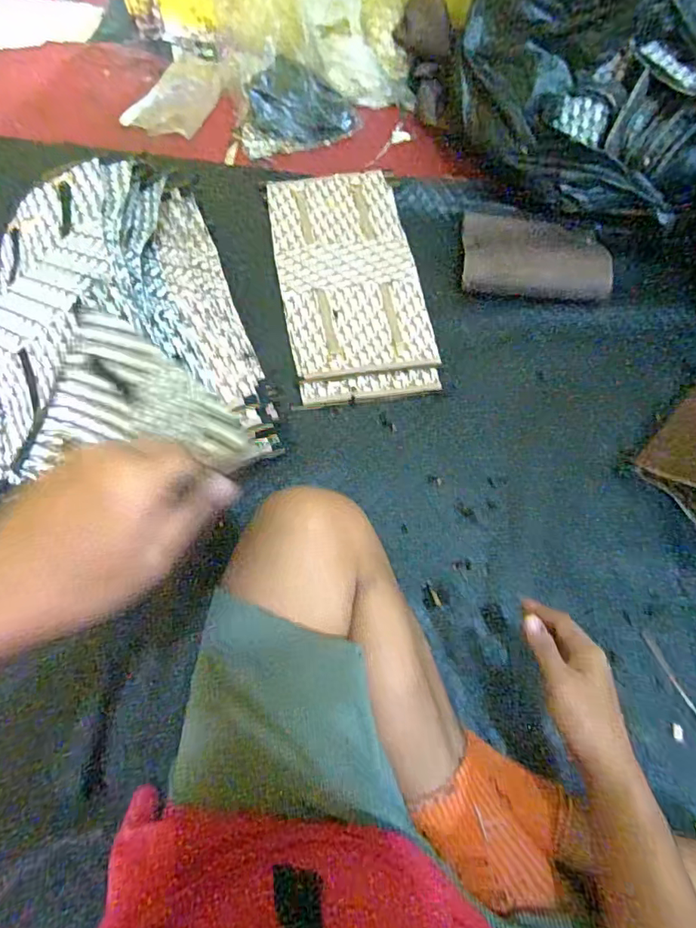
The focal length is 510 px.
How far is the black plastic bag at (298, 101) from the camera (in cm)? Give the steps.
Edges: (239, 127), (358, 126)
Physical size ≈ 22.3 cm
Size in pixels = √((358 − 239)² + (127 − 126)²) = 119 px
Distance from the camera = focal length × physical size ÷ size in pixels = 510 × 22.3 ÷ 119 = 95.6 cm
